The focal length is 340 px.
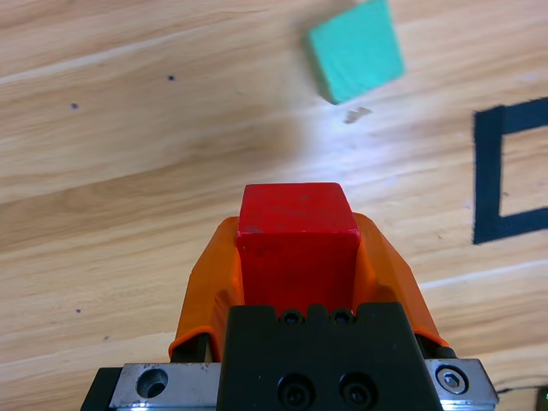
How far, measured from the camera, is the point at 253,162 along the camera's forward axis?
0.764 ft

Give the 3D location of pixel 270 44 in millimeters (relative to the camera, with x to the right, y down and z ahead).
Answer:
(-2, -100, 205)

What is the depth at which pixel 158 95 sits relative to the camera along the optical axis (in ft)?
0.705

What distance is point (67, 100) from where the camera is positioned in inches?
8.47

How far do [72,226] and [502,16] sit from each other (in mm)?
319

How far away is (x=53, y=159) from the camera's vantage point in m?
0.230

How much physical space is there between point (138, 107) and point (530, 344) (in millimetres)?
381

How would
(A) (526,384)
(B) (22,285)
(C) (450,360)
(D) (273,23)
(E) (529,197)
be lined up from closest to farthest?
(C) (450,360), (D) (273,23), (E) (529,197), (B) (22,285), (A) (526,384)

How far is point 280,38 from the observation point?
204 millimetres

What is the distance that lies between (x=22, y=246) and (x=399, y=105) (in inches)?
11.52

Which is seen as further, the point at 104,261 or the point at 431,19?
the point at 104,261

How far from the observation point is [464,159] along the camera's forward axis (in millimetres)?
234

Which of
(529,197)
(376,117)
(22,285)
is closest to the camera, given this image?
(376,117)

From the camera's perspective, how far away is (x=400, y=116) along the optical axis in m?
0.223

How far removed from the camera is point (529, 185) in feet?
0.796

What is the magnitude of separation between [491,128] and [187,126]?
20.6 centimetres

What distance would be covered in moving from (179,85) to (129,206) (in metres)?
0.094

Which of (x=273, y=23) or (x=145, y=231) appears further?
(x=145, y=231)

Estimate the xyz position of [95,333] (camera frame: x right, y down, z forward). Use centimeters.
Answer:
(-15.3, 10.8, 28.8)

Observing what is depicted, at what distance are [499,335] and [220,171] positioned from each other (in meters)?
0.282

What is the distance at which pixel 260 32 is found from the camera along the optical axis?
0.663 ft

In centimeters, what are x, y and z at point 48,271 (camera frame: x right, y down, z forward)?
(-17.8, 5.0, 26.4)

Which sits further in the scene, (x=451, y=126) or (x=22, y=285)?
(x=22, y=285)
